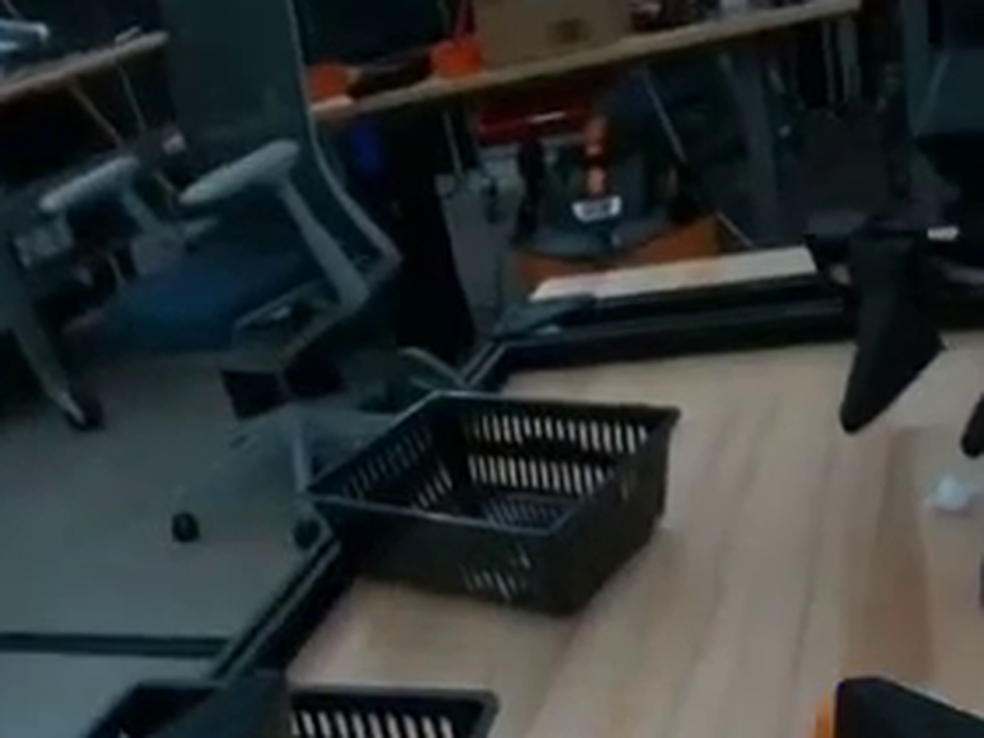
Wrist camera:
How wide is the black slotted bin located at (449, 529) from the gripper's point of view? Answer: Looks like 16.8 centimetres.
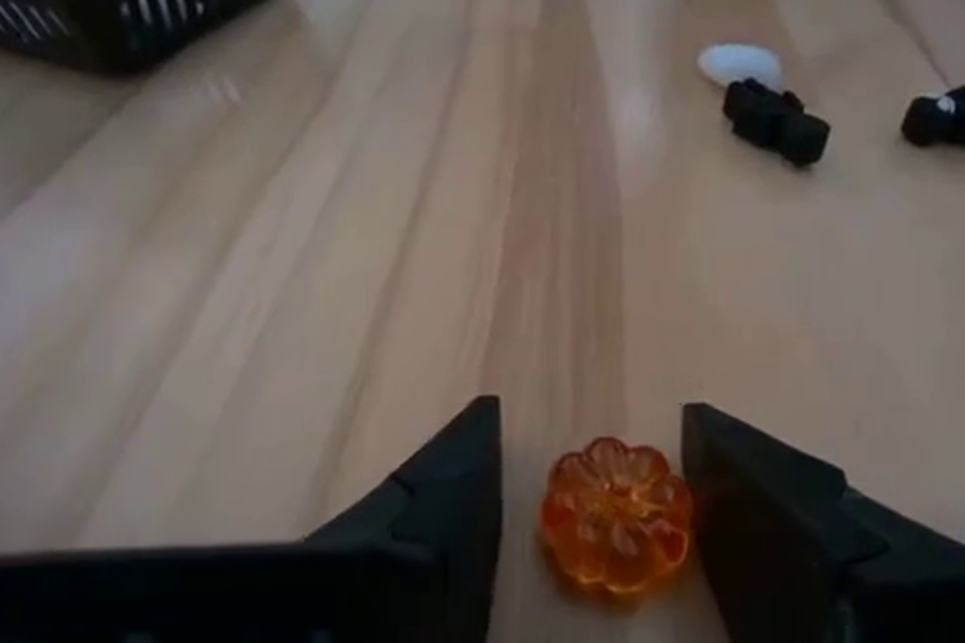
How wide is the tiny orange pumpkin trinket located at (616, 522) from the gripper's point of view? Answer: Looks like 2.1 centimetres.
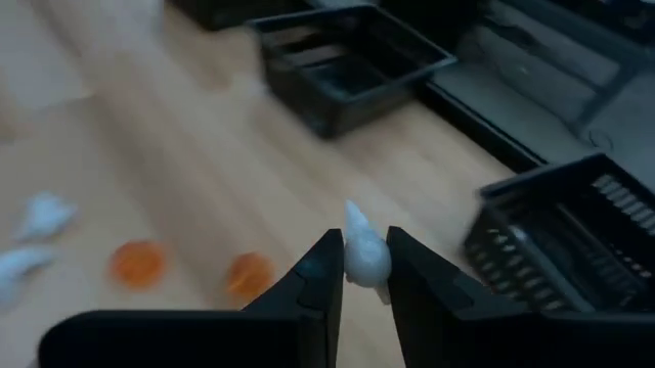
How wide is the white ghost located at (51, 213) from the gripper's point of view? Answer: Looks like 1.9 centimetres.
